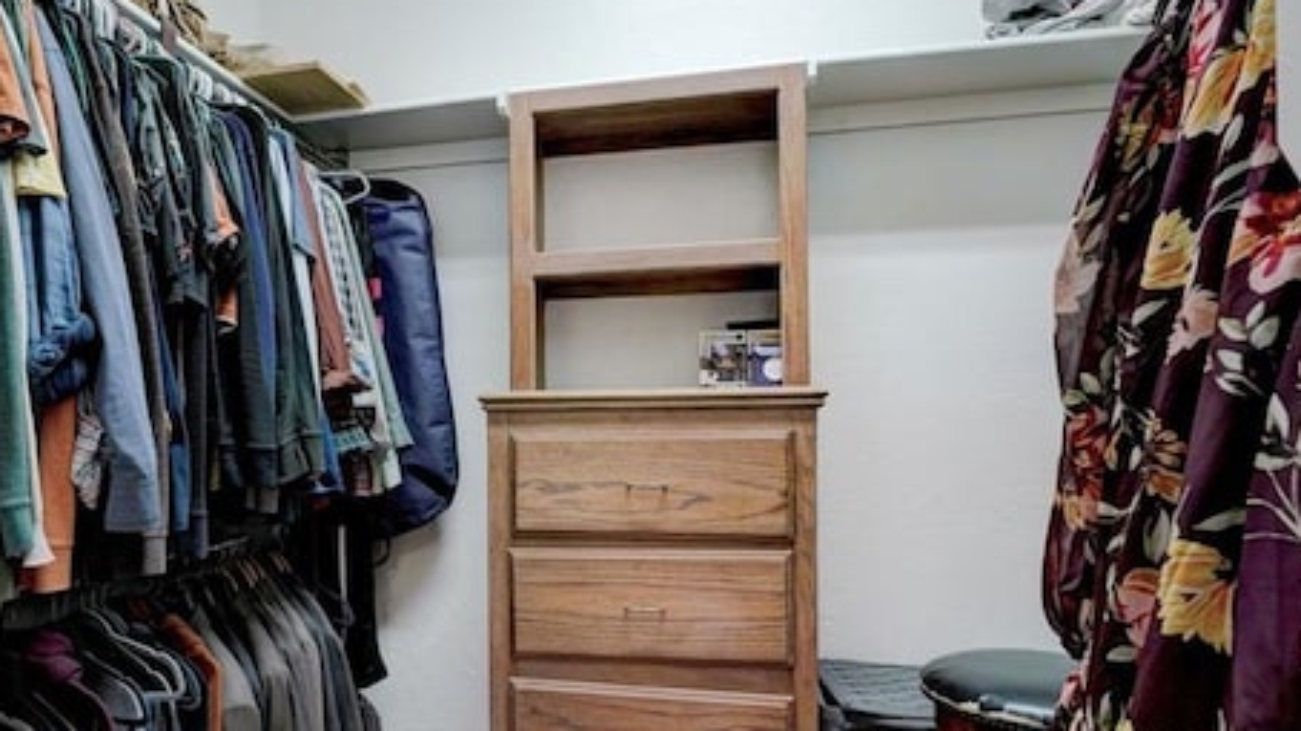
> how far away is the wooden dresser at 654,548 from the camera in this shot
2.21 metres.
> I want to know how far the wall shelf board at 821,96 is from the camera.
2.59 metres.
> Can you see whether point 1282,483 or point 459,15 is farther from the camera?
Point 459,15.
